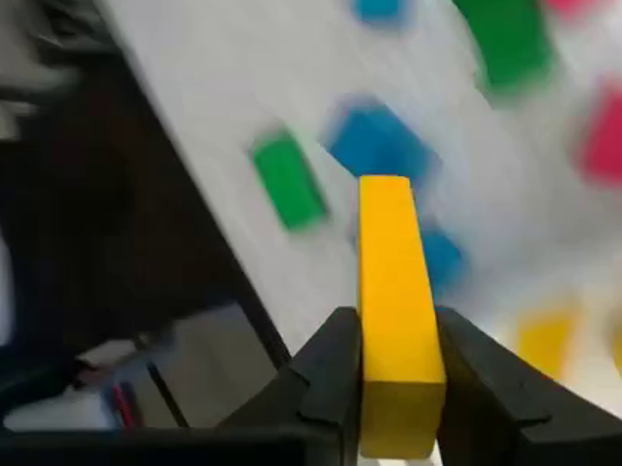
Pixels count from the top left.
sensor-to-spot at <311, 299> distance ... 34.0 centimeters
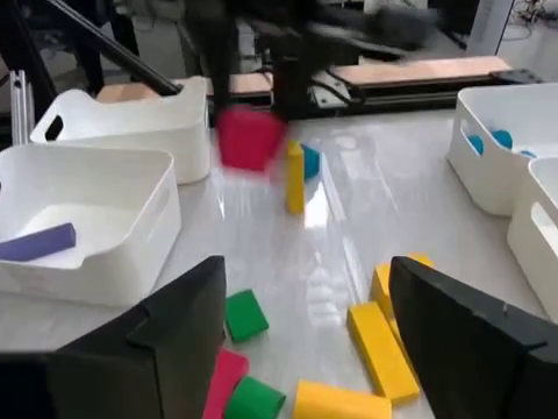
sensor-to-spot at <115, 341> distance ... 6.0 centimeters
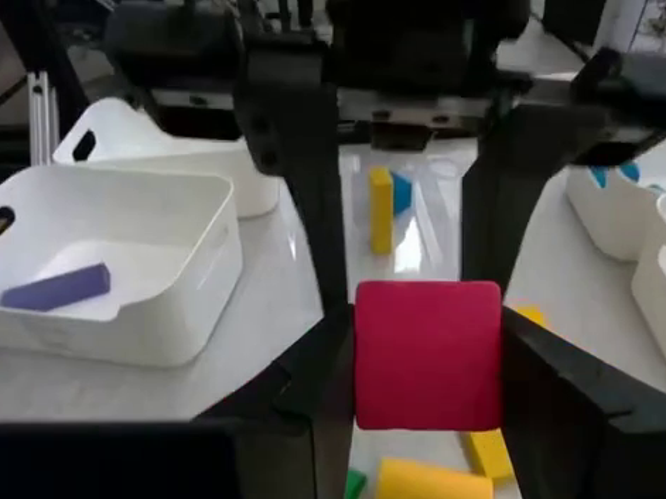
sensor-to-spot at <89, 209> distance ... 43.2 centimeters
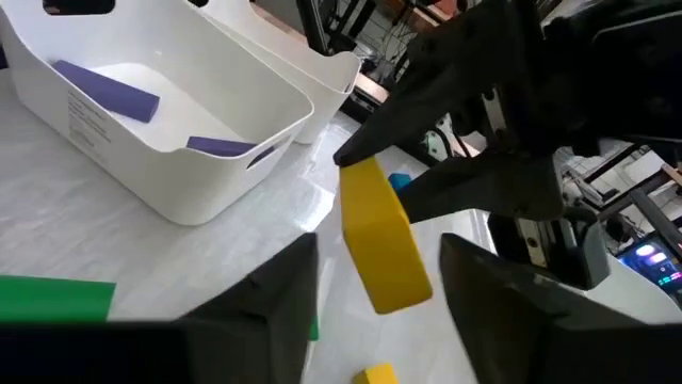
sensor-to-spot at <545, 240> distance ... 17.5 centimeters
